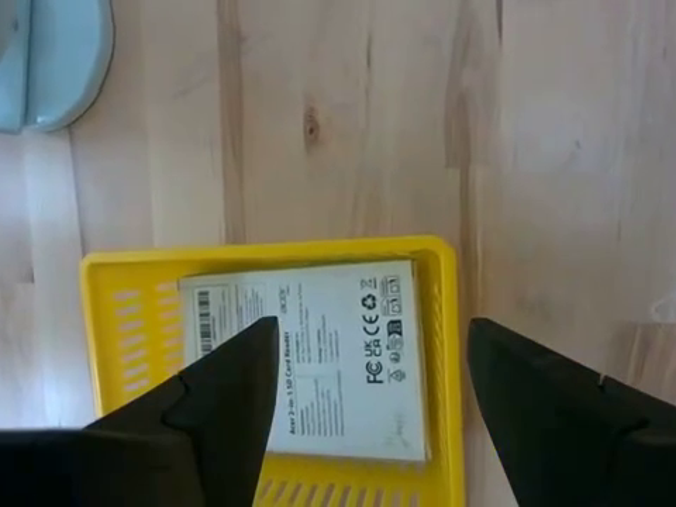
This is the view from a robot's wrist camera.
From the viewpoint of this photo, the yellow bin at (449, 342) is 0.162 metres away.
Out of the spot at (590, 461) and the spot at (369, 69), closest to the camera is the spot at (590, 461).
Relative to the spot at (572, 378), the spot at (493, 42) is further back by 0.116 metres.
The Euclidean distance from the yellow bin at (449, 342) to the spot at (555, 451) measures 0.090 metres.
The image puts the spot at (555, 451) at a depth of 0.072 metres.
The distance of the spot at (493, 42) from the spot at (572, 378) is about 0.161 metres.
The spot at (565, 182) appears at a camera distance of 0.188 metres.
